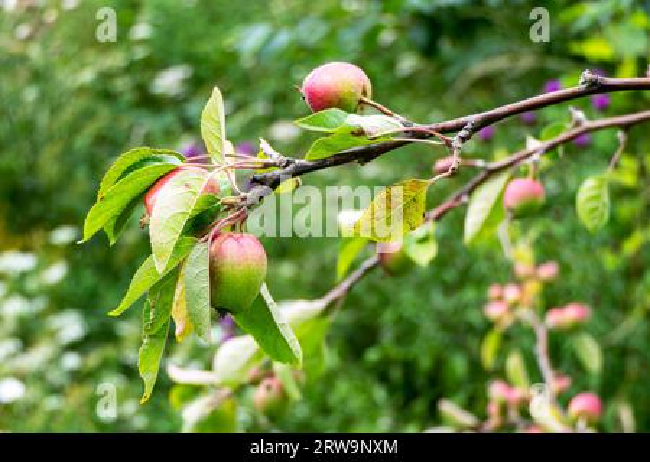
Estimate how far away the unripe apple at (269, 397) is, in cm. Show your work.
Edge pixels: (270, 374), (270, 416)
True size ≈ 4.7 cm
Apparent size = 416 - 374 = 42 px
Focal length ≈ 940 px
Distance from the camera = focal length × true size / apparent size = 940 × 4.7 / 42 = 105.2 cm
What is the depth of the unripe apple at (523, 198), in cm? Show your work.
Edge pixels: (503, 196), (544, 196)
True size ≈ 4.0 cm
Apparent size = 544 - 503 = 41 px
Distance from the camera = focal length × true size / apparent size = 940 × 4.0 / 41 = 91.7 cm
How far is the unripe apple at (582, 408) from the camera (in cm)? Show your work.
Edge pixels: (567, 406), (602, 406)
True size ≈ 4.3 cm
Apparent size = 602 - 567 = 35 px
Distance from the camera = focal length × true size / apparent size = 940 × 4.3 / 35 = 115.5 cm
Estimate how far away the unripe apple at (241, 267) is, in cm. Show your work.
Edge pixels: (236, 232), (236, 313)
True size ≈ 4.6 cm
Apparent size = 313 - 232 = 81 px
Distance from the camera = focal length × true size / apparent size = 940 × 4.6 / 81 = 53.4 cm
